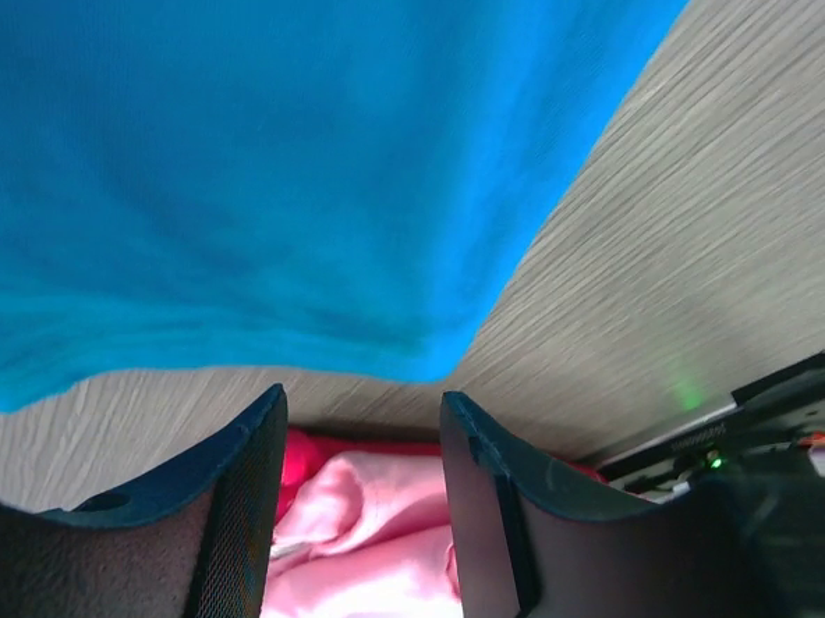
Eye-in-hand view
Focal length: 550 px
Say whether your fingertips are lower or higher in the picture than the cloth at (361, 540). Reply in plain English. The fingertips are higher in the picture.
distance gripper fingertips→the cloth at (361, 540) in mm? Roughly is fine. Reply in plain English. 104 millimetres in a straight line.
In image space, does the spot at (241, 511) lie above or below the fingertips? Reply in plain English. In the photo, the spot at (241, 511) is below the fingertips.
